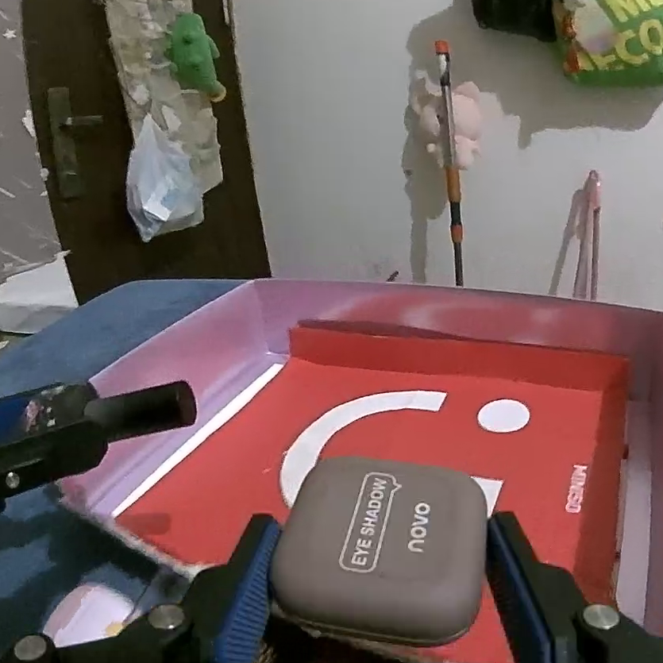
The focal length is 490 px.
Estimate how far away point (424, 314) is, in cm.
33.1
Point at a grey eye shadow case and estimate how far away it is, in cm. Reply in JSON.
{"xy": [383, 549], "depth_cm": 10.1}
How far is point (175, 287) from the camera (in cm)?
62.7
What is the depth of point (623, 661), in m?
0.06
